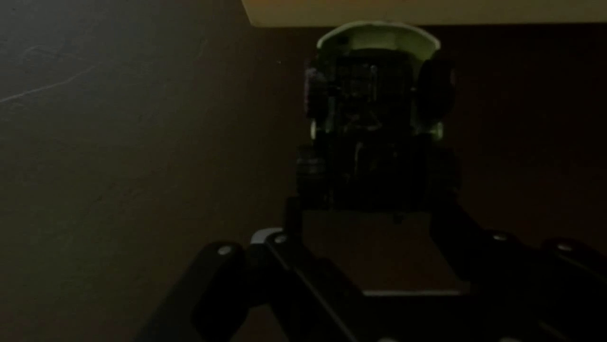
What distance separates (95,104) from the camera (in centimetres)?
17.5

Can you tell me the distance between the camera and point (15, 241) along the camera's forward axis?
0.506 feet

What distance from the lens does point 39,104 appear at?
169mm

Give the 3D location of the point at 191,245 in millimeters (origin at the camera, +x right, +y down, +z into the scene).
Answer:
(-55, 36, 169)

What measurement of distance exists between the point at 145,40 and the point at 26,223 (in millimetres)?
107

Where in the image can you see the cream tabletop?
[427, 11]

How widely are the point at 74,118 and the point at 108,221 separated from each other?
0.179 ft

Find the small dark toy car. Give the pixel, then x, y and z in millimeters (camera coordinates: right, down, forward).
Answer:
[372, 128], at (30, -20, 156)

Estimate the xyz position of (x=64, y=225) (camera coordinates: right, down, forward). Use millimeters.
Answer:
(-110, 24, 159)

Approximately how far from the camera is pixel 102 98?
17.7 cm

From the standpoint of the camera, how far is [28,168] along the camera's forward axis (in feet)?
0.529

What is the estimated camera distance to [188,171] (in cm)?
17.7

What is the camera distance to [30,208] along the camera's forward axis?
0.518ft

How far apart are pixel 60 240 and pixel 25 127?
5.7cm

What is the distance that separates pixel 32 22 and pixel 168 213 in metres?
0.121

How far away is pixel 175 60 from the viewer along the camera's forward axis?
0.189m
